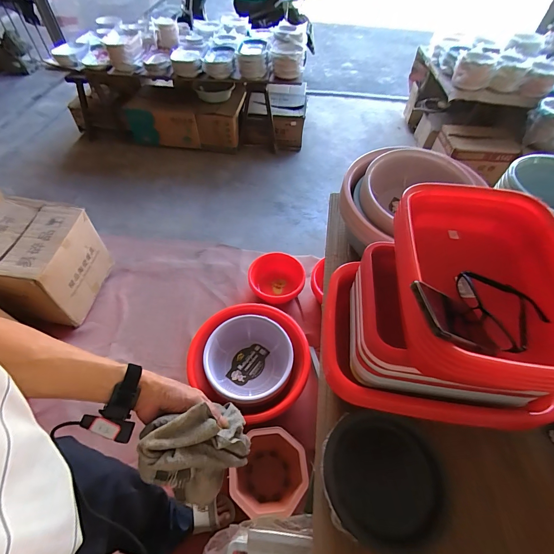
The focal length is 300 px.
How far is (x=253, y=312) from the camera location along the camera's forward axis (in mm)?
1346

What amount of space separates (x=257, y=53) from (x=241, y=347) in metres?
1.929

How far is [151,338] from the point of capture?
1446mm

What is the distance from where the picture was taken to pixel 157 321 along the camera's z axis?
1.508 metres

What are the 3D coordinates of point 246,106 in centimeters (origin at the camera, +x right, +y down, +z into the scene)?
(-22.9, -129.4, 228.8)

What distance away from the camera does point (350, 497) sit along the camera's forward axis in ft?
1.754

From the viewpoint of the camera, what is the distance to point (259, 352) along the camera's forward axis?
1.317 m

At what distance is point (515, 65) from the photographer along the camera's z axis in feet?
6.032

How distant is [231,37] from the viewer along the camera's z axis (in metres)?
2.103

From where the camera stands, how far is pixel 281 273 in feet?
5.398

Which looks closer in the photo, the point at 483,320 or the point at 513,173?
the point at 483,320

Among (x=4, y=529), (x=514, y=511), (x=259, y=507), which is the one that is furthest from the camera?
(x=259, y=507)

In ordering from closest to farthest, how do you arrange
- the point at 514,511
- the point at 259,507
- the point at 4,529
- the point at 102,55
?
the point at 4,529
the point at 514,511
the point at 259,507
the point at 102,55

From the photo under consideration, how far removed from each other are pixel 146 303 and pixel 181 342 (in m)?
0.323

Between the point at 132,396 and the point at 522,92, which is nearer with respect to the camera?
the point at 132,396

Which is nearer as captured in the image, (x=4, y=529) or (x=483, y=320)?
(x=4, y=529)

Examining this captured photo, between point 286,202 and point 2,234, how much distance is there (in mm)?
1547

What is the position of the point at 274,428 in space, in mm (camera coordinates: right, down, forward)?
(-11, 541, 1075)

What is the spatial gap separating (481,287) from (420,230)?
15.0cm

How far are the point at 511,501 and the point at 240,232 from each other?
5.545ft

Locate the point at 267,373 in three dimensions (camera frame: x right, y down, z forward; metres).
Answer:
(-0.039, 0.402, 1.258)

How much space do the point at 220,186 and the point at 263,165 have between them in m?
0.462

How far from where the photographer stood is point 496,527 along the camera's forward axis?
53.3 cm
